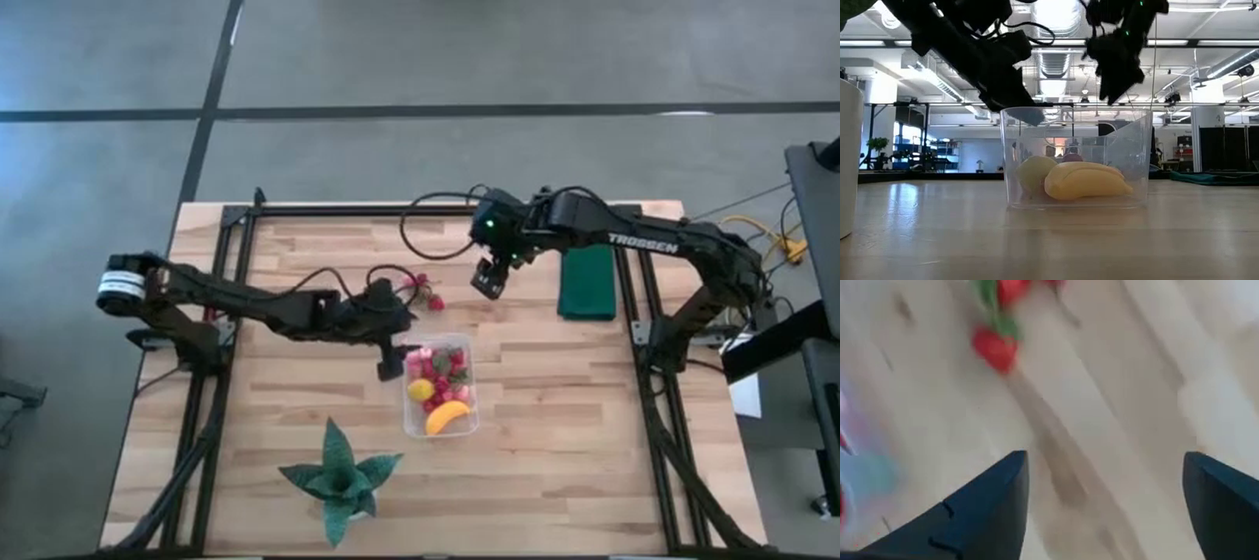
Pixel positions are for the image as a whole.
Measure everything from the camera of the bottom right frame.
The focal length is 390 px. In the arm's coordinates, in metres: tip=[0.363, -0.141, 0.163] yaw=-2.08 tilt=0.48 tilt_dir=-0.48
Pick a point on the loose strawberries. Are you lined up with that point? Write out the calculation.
Loose strawberries: at (995, 350)
Where the gripper would land: (1098, 456)
Error right in the image ≈ -0.068 m
Error up in the image ≈ 0.069 m
Image right, in the arm's axes = (cos(yaw), sin(yaw)) = (cos(-2.08), sin(-2.08)) = (-0.487, -0.873)
Image up, in the arm's axes = (-sin(yaw), cos(yaw)) = (0.873, -0.487)
Move = error right × image right + error up × image up = -0.068 × (-0.487, -0.873) + 0.069 × (0.873, -0.487) = (0.093, 0.026) m
Goal = tip + move = (0.363, -0.141) + (0.093, 0.026) = (0.456, -0.115) m
Length of the move = √(0.093² + 0.026²) = 0.097 m
Lined up (within 0.02 m)? 0.097 ≥ 0.02, so no
